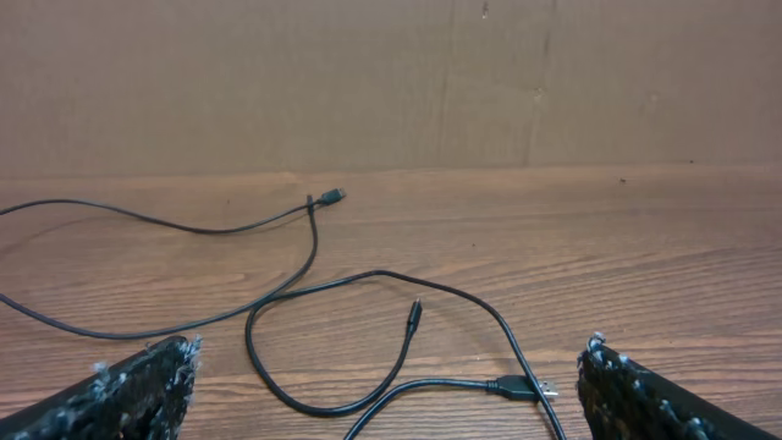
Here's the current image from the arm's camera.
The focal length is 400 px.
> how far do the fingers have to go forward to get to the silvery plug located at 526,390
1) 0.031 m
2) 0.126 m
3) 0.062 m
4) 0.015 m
2
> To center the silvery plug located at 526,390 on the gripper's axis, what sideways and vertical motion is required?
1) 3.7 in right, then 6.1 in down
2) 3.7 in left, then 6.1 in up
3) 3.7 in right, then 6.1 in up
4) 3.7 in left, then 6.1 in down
1
